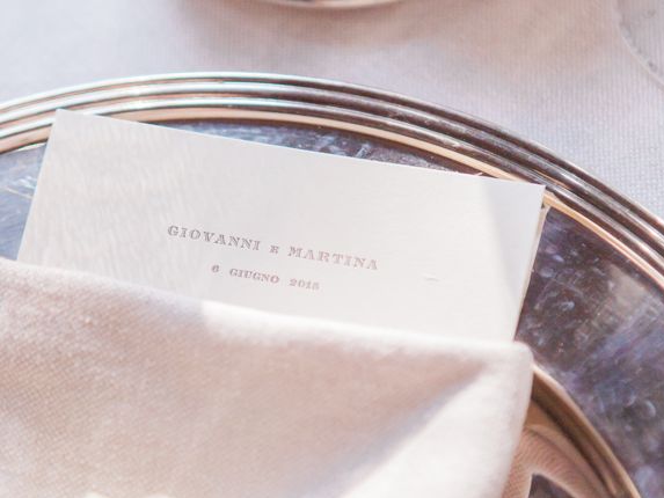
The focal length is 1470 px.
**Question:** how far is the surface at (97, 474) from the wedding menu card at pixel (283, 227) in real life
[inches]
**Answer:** 2.8 in

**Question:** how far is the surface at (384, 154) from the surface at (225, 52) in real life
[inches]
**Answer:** 3.3 in

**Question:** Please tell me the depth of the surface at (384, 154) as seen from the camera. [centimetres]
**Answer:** 33.5 cm

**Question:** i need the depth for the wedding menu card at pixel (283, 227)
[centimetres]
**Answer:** 32.7 cm

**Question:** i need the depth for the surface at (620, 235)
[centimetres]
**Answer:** 32.6 cm

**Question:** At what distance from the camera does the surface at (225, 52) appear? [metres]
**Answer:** 0.395 m

